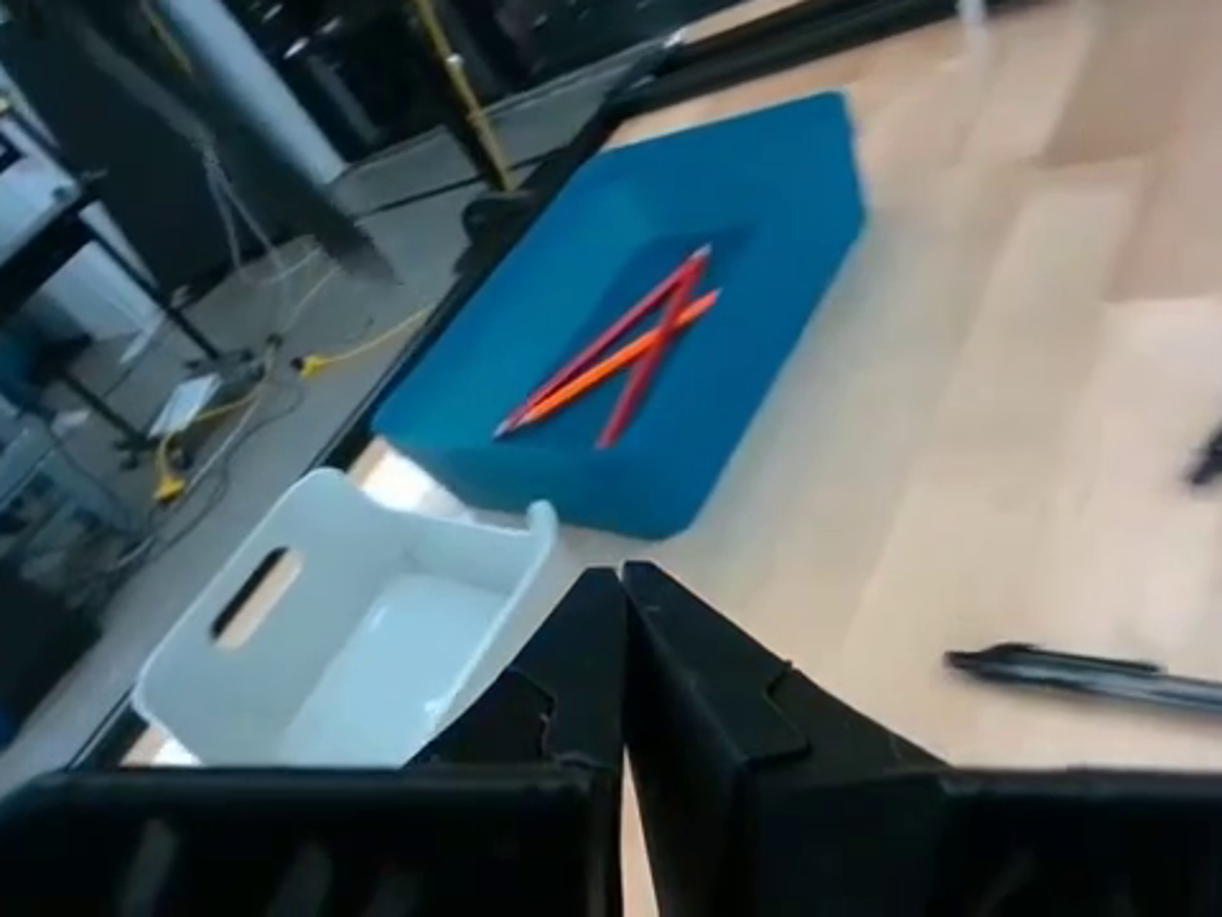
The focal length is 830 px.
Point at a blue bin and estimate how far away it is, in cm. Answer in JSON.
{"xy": [747, 187], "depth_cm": 49.4}
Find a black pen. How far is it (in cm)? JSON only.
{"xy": [1017, 663], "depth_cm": 24.4}
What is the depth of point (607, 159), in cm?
54.2
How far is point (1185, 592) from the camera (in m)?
0.239
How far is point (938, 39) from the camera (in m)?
0.547
